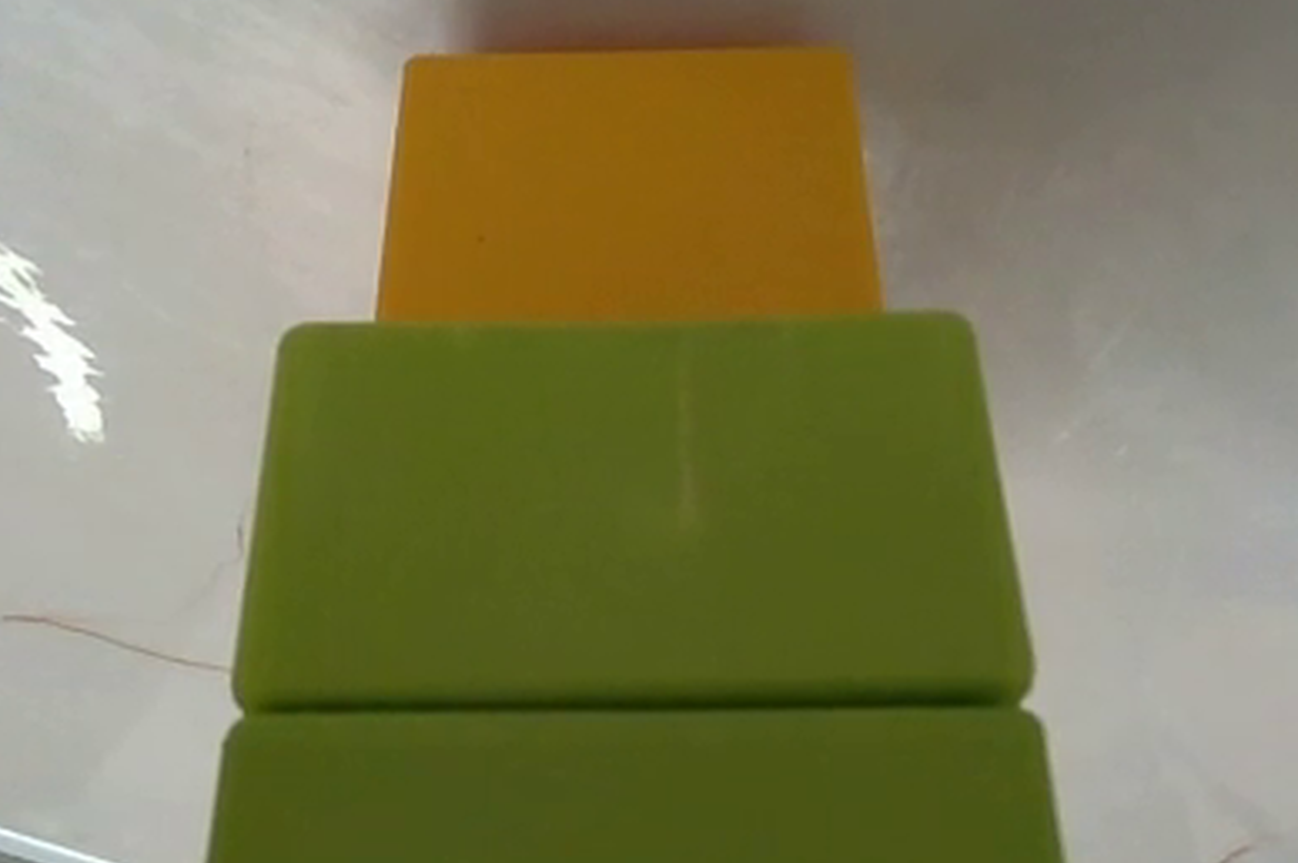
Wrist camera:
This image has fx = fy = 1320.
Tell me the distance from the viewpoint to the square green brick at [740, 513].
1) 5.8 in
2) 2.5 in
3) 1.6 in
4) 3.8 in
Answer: 2
